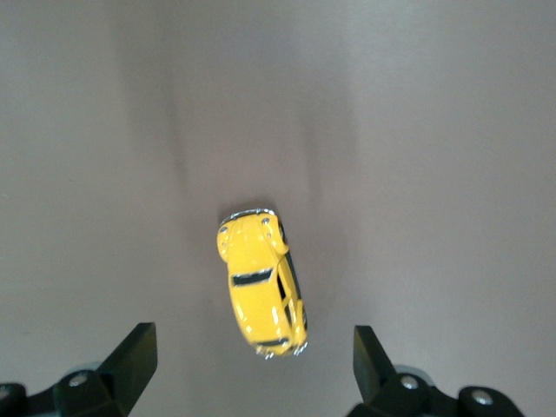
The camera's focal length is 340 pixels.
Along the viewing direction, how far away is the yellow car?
219 millimetres
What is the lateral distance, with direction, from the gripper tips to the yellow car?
right: 3 millimetres
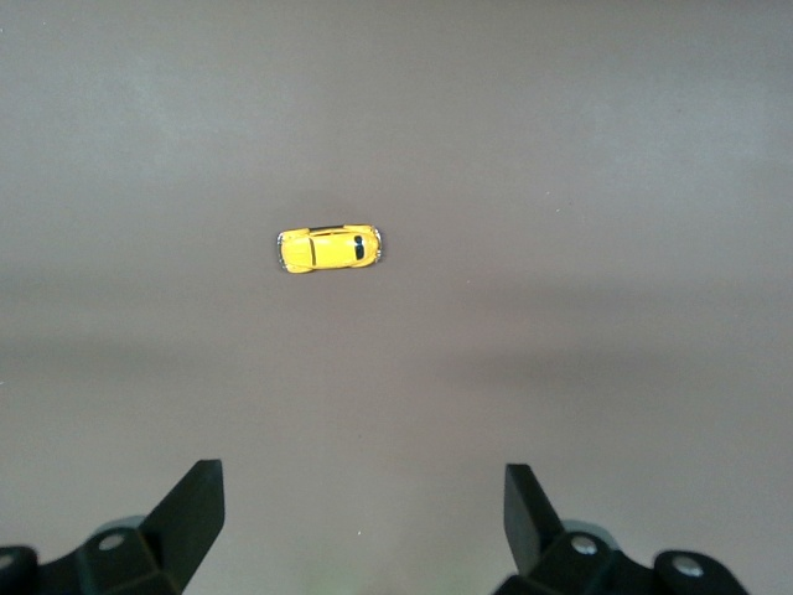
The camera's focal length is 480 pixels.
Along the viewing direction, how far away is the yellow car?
502 millimetres
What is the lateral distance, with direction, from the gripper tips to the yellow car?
left: 43 millimetres
